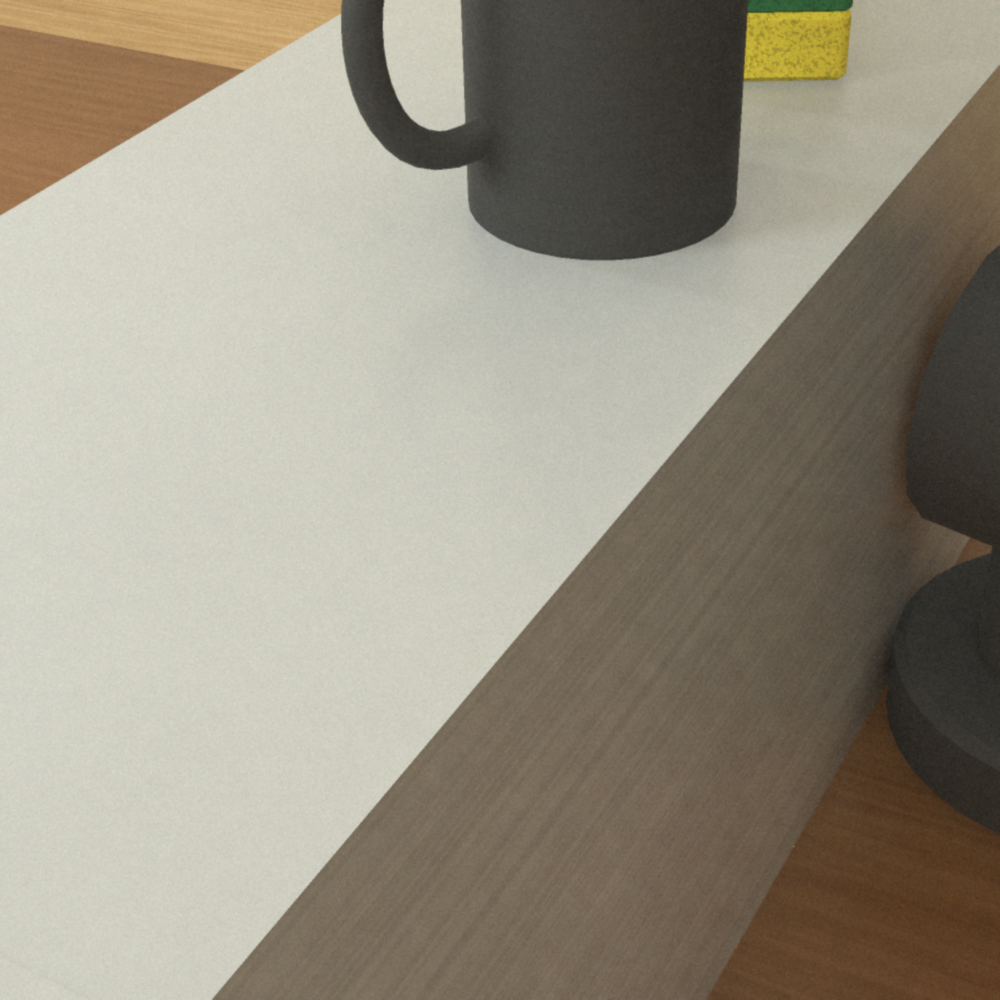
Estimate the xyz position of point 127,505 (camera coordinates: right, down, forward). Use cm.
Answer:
(-7.8, 0.1, 37.2)

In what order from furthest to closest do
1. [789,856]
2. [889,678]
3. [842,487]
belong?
1. [889,678]
2. [789,856]
3. [842,487]

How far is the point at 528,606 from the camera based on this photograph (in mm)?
342

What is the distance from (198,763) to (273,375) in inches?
5.04

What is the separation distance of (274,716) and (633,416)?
0.390 ft

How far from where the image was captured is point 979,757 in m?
0.59

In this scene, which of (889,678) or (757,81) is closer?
(757,81)

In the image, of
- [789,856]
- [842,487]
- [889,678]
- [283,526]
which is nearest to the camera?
[283,526]

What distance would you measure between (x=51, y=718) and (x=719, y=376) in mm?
172

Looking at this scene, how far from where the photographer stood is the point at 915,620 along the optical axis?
2.095ft

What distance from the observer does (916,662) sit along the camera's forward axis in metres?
0.62

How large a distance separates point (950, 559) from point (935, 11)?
0.22 metres

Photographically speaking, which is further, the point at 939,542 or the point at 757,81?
the point at 939,542

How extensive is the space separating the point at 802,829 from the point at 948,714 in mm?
63

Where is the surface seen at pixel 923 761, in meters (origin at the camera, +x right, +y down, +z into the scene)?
(0.146, 0.090, 0.613)

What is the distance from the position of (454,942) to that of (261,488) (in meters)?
0.10

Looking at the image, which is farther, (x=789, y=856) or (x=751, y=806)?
(x=789, y=856)

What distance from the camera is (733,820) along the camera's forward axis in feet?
1.70

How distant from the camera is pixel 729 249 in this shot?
0.46 metres

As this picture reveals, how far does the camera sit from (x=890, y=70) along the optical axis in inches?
21.69

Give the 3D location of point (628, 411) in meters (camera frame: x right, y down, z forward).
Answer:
(0.029, -0.020, 0.397)

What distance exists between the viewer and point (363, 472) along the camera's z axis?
0.38 metres

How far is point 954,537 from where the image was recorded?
2.311 ft
